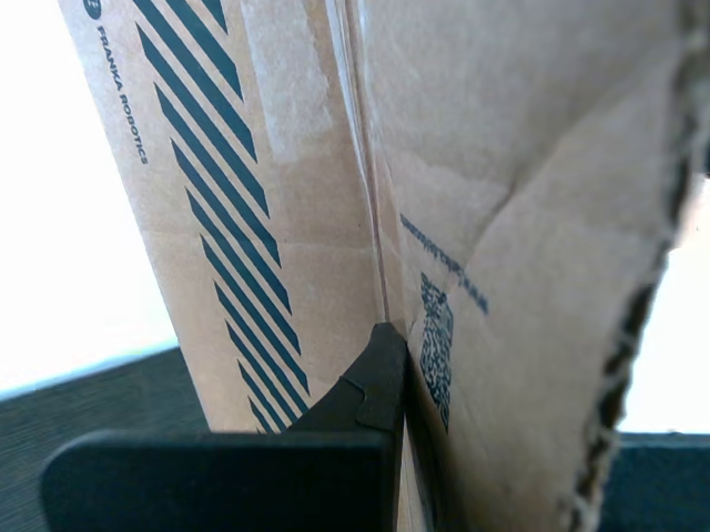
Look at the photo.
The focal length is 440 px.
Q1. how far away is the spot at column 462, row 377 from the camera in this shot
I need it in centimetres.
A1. Depth: 6.6 cm.

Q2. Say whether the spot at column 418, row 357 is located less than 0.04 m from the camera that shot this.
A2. No.

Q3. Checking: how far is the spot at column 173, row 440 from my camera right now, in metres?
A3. Its depth is about 0.034 m.

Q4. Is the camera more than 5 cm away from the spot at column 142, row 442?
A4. No.

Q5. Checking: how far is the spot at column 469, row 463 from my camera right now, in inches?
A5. Somewhere near 2.4 in.

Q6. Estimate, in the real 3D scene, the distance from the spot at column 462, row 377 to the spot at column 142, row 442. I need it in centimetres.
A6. Roughly 4.6 cm.

